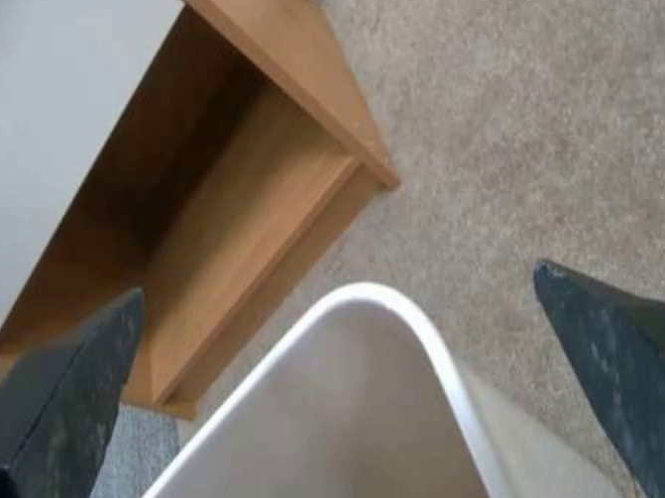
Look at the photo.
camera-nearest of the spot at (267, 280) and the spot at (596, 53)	the spot at (596, 53)
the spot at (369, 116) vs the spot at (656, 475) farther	the spot at (369, 116)
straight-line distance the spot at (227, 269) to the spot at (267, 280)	5.7 cm
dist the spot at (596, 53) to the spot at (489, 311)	20.6 cm
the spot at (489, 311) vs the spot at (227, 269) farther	the spot at (227, 269)
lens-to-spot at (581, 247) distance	42.3 cm
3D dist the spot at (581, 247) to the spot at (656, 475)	36.9 cm
